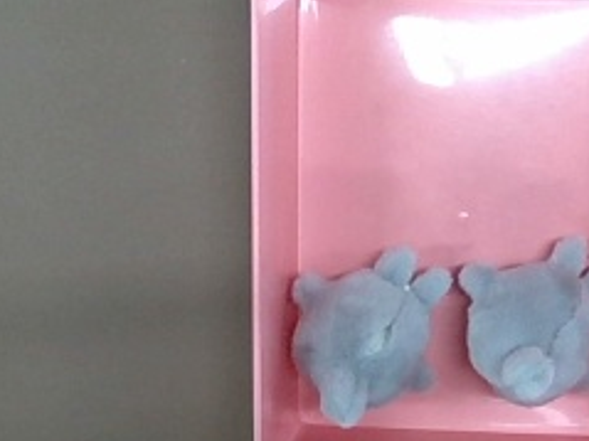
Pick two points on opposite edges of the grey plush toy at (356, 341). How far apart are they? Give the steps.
Real span ≈ 8.8 cm
Opposite edges: (297, 359), (430, 321)
Span in pixels = sqrt((430 - 297)^2 + (359 - 321)^2) = 138 px
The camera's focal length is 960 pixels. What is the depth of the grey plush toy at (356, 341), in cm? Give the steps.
Depth = focal length * real span / span in pixels = 960 * 8.8 / 138 = 61.2 cm
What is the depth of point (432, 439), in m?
0.665
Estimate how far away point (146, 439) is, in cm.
68.7
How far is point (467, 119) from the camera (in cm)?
62.6
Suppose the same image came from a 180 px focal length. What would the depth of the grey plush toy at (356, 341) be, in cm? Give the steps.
Depth = focal length * real span / span in pixels = 180 * 8.8 / 138 = 11.5 cm
